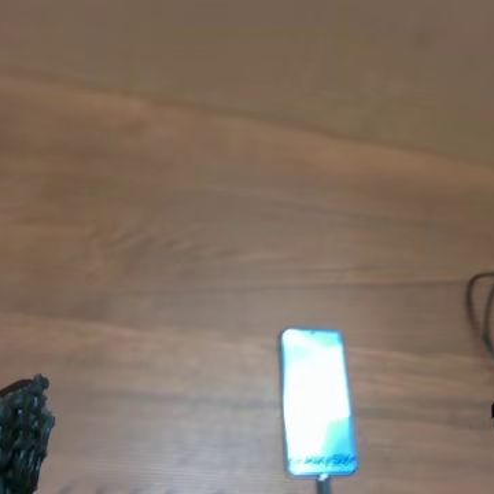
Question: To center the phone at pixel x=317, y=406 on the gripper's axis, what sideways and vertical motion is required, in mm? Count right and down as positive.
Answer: (+62, +303)

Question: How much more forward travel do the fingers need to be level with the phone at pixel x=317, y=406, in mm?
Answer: 295

